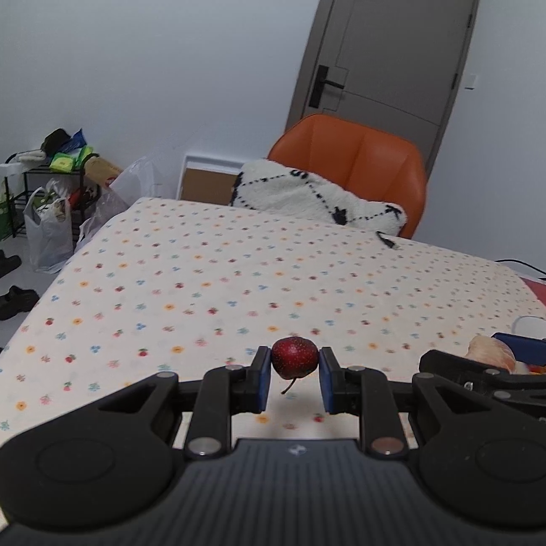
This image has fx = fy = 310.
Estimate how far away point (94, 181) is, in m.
1.28
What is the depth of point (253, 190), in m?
0.78
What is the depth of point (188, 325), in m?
0.23
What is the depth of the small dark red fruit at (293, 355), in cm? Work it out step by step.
True size ~ 2.1 cm
Edges: (287, 337), (301, 378)
Size in pixels = sqrt((301 - 287)**2 + (378 - 337)**2) = 43 px
Depth = focal length * true size / size in pixels = 310 * 2.1 / 43 = 15.1 cm
